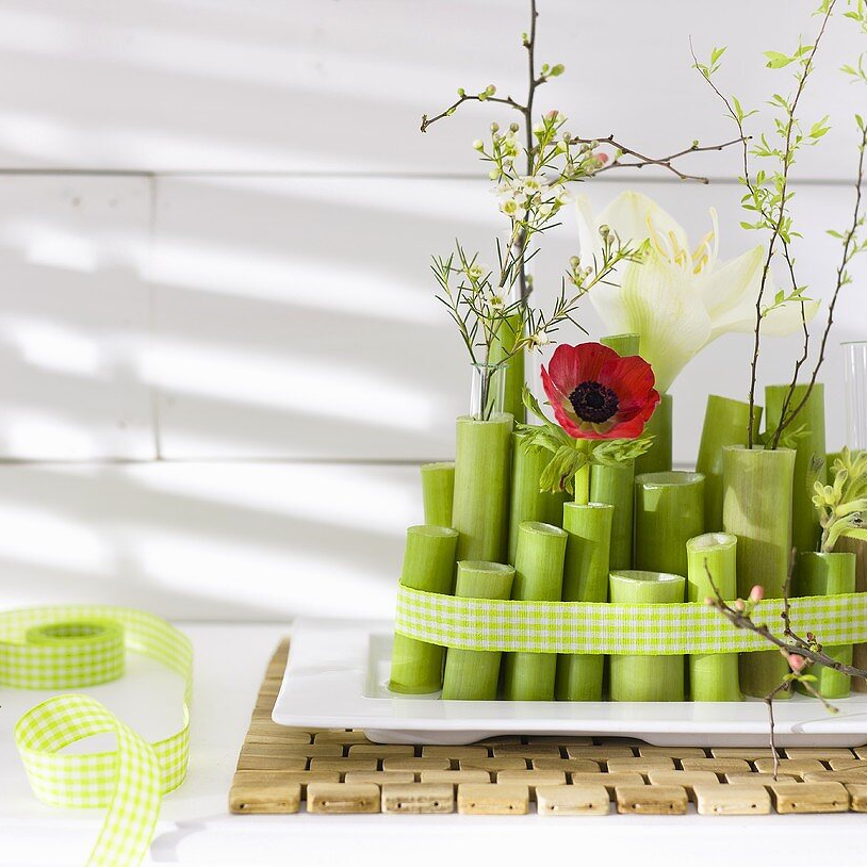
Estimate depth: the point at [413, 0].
I'd say 113.4cm.

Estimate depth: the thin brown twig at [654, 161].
I'd say 94.0cm.

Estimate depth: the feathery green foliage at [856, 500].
I'd say 91.6cm.

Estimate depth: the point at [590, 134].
I'd say 114.6cm.

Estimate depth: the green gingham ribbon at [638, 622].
I'd say 90.1cm.

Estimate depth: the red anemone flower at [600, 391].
I'd say 88.9cm.

